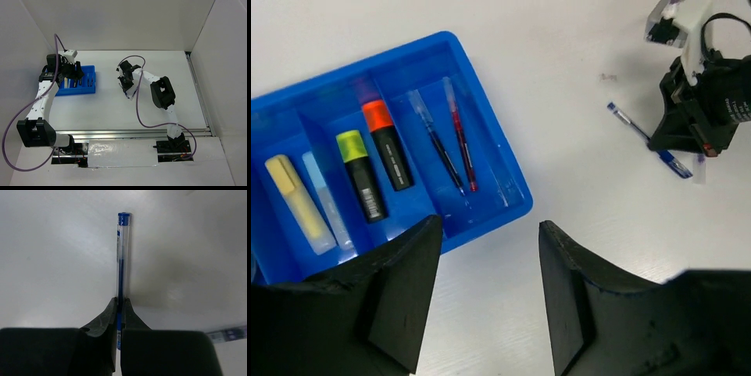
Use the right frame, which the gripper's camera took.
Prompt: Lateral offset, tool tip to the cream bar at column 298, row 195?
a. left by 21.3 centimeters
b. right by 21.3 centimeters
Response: a.

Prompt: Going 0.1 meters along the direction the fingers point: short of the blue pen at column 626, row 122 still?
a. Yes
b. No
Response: a.

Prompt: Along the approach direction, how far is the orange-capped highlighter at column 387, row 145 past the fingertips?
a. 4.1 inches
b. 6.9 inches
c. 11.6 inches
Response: b.

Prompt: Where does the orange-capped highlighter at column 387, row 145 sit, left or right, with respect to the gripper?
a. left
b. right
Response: a.

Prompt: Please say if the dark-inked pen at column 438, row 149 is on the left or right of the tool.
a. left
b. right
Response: a.

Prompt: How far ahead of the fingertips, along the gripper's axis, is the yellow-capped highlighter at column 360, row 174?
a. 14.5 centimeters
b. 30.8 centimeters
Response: a.

